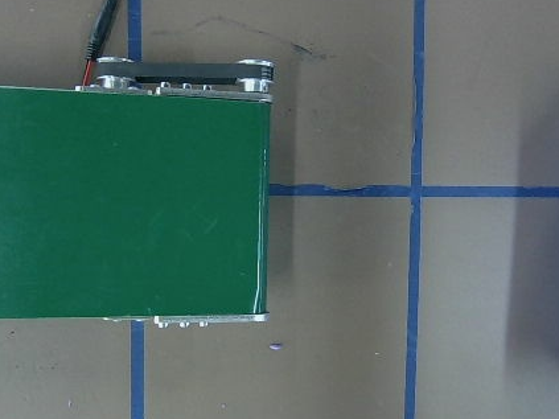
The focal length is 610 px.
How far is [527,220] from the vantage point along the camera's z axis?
56.4 cm

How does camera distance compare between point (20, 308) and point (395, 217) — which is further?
point (395, 217)

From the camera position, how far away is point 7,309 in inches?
15.29

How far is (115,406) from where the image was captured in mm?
477

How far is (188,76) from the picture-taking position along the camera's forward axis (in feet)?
1.390

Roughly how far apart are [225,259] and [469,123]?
0.263 m

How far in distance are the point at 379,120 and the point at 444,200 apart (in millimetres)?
92

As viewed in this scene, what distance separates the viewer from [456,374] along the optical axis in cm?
55.1

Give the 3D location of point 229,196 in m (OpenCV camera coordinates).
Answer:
(-0.035, -0.009, 0.426)

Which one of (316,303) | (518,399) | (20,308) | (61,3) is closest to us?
(20,308)

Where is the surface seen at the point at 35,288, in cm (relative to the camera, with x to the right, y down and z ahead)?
(-15.9, 5.1, 39.3)

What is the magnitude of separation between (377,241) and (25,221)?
28.3 cm

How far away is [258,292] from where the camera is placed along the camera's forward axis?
0.431 m

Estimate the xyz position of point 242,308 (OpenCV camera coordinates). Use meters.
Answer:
(-0.026, 0.070, 0.427)

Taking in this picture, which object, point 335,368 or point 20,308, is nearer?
point 20,308

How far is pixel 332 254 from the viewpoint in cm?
51.8

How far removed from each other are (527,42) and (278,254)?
295mm

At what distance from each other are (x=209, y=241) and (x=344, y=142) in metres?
0.161

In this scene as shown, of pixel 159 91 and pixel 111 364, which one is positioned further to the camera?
pixel 111 364

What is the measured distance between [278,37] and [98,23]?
13.9 cm

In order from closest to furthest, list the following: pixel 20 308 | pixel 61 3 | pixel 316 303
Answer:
pixel 20 308, pixel 61 3, pixel 316 303

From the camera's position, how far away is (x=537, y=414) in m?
0.573

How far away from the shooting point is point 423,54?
0.533m
